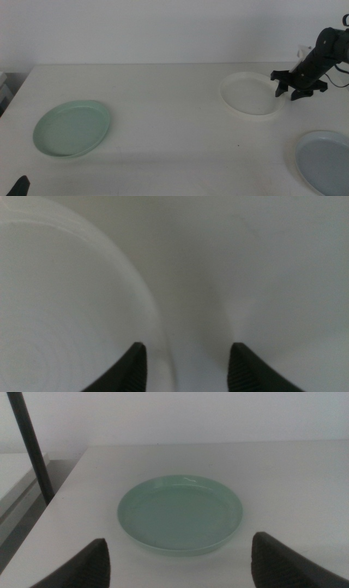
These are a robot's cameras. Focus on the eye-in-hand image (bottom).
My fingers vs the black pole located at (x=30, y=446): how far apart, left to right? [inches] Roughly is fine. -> 9 in left
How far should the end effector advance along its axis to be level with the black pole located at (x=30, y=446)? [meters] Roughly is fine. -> ~0.29 m
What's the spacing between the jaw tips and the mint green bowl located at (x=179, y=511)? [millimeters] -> ~269 mm
